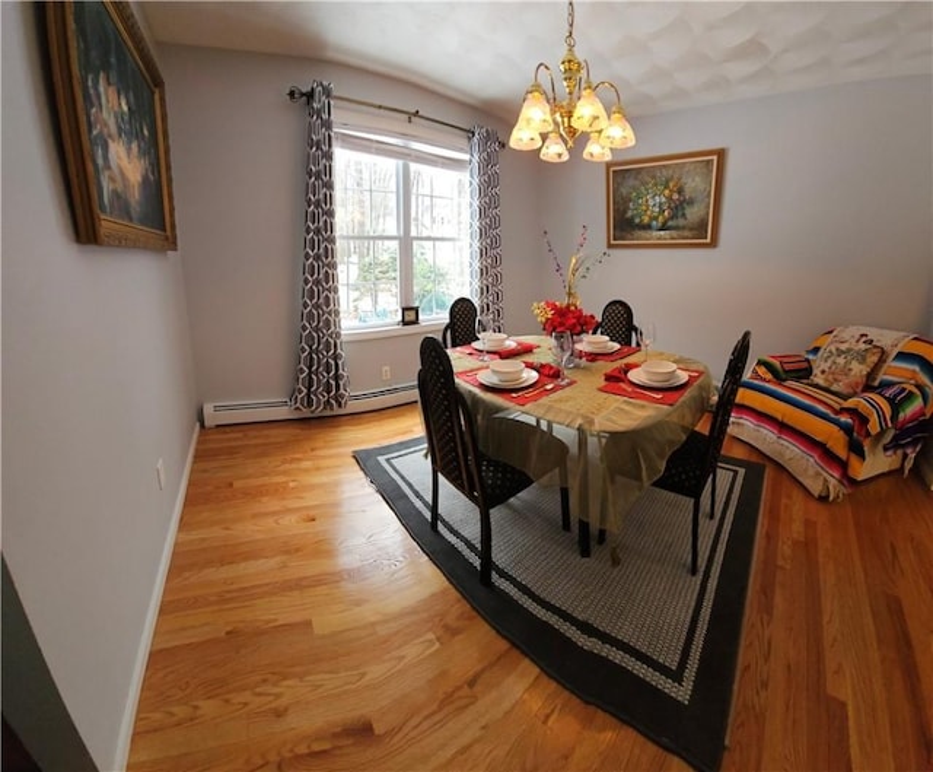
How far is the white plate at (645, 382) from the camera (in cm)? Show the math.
Opposite edges: (627, 377), (689, 378)
Real size: about 27.8 cm
Apparent size = sqrt((689 - 627)^2 + (378 - 377)^2) = 62 px
Focal length: about 440 px
Distance from the camera = focal length * real size / apparent size = 440 * 27.8 / 62 = 197.3 cm
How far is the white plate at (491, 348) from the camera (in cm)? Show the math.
Opposite edges: (471, 346), (517, 344)
Real size: about 28.1 cm
Apparent size = sqrt((517 - 471)^2 + (346 - 344)^2) = 46 px
Distance from the camera = focal length * real size / apparent size = 440 * 28.1 / 46 = 268.8 cm
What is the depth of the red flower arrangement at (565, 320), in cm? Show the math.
Opposite edges: (535, 317), (596, 319)
Real size: about 29.2 cm
Apparent size = sqrt((596 - 535)^2 + (319 - 317)^2) = 61 px
Distance from the camera = focal length * real size / apparent size = 440 * 29.2 / 61 = 210.6 cm
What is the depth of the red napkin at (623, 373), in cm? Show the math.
Opposite edges: (604, 381), (638, 365)
Real size: about 18.2 cm
Apparent size = sqrt((638 - 604)^2 + (381 - 365)^2) = 38 px
Distance from the camera = focal length * real size / apparent size = 440 * 18.2 / 38 = 210.7 cm
